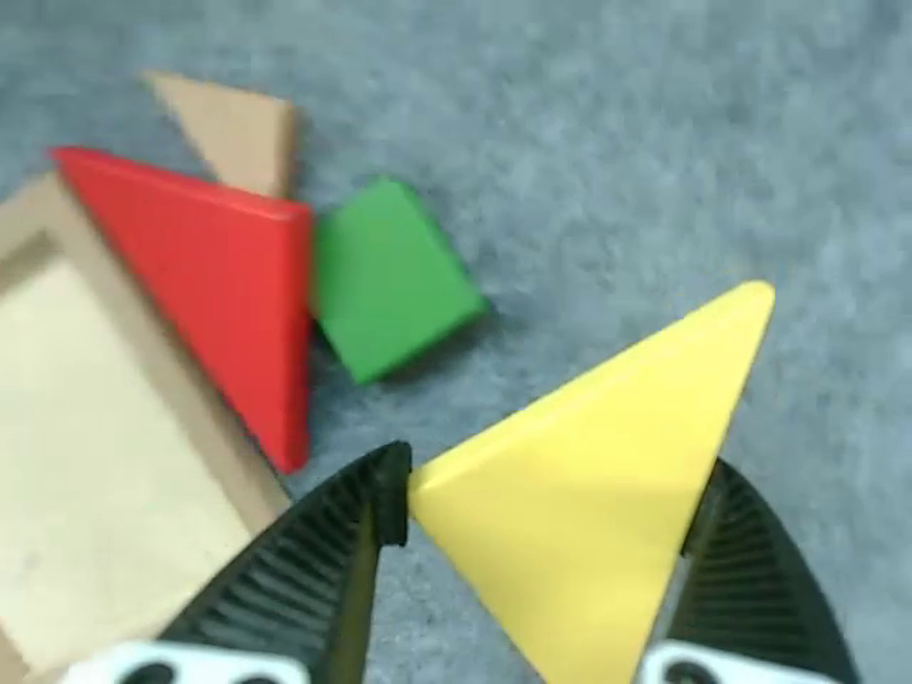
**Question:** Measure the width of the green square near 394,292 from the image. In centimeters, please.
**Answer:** 3.5

